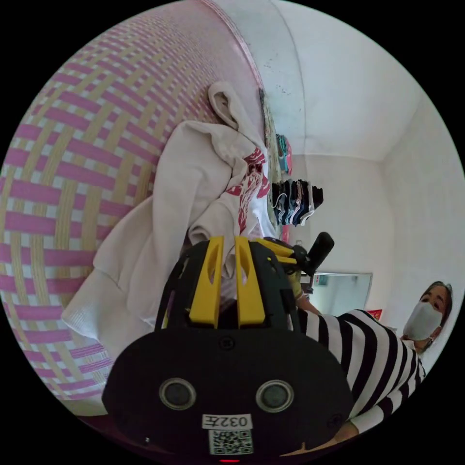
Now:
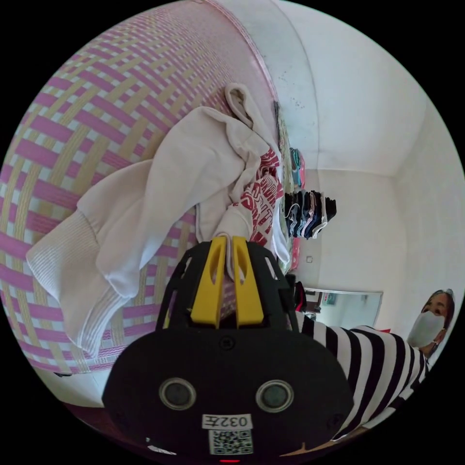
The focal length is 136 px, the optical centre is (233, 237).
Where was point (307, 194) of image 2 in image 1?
[294, 183]
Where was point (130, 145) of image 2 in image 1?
[122, 187]
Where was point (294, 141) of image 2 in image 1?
[280, 128]
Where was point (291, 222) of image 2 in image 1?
[279, 211]
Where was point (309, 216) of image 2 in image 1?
[297, 205]
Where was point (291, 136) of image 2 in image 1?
[277, 123]
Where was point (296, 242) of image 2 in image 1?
[285, 229]
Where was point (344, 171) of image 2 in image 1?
[331, 156]
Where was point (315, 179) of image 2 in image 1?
[302, 164]
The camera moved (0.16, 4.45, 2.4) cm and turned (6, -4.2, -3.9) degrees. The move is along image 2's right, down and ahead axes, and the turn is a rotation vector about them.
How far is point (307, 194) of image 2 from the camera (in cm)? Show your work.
Match in image 1: (294, 183)
Lens distortion: too large to triangulate
Estimated depth ≈ 88.5 cm
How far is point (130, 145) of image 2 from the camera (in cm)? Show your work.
Match in image 1: (122, 187)
Lens distortion: too large to triangulate
Estimated depth ≈ 9.0 cm
